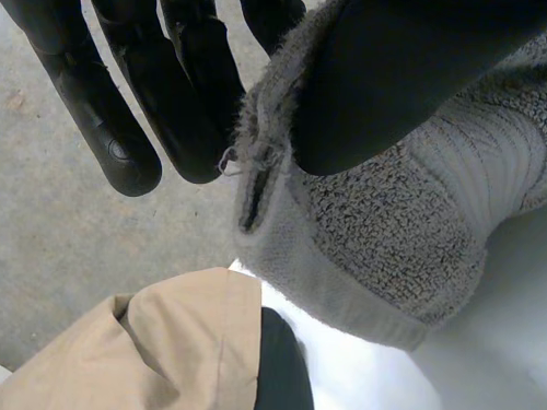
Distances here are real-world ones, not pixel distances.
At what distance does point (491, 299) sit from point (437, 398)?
0.069 meters

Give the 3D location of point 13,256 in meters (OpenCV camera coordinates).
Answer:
(-0.388, 0.077, 0.621)

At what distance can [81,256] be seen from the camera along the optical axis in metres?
0.649

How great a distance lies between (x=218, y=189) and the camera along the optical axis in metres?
0.698

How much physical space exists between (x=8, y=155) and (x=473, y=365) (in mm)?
631

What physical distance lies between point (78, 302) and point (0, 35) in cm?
41.1

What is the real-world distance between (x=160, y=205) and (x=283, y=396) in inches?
16.71

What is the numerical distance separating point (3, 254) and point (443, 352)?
61.0cm

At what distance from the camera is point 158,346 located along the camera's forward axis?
34.7cm

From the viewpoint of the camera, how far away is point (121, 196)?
655 millimetres

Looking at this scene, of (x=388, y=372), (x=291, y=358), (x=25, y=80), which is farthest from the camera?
(x=25, y=80)

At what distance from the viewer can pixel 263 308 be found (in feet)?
1.209

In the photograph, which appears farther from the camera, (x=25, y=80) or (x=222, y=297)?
(x=25, y=80)

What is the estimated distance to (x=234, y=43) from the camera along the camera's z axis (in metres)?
0.679

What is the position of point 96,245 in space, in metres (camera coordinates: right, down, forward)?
(-0.274, 0.063, 0.653)

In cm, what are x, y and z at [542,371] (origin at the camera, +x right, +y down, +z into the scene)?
(13.6, 8.4, 22.7)

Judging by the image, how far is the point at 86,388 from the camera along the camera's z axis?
29.5 centimetres

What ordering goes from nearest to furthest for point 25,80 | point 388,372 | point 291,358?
1. point 388,372
2. point 291,358
3. point 25,80

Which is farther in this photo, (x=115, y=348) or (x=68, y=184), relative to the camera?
(x=68, y=184)

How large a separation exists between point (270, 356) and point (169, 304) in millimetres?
104

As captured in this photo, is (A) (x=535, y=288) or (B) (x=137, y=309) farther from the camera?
(B) (x=137, y=309)

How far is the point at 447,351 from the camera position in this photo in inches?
10.76

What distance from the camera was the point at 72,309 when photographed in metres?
0.654
